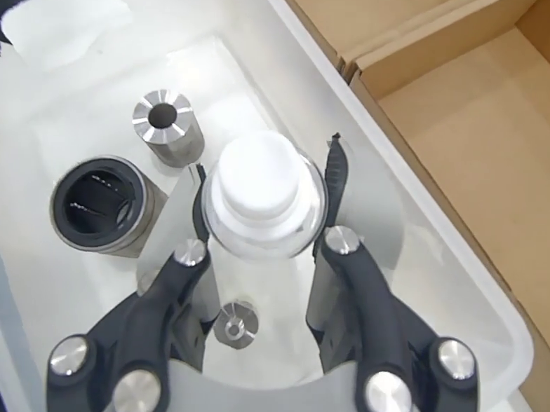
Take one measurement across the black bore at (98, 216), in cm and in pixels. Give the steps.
Real size ≈ 5.1 cm
Edges: (82, 250), (127, 160)
Apparent size = √((127 − 82)² + (250 − 160)²) = 101 px
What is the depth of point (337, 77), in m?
0.17
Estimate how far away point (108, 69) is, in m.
0.26
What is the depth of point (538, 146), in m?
0.27
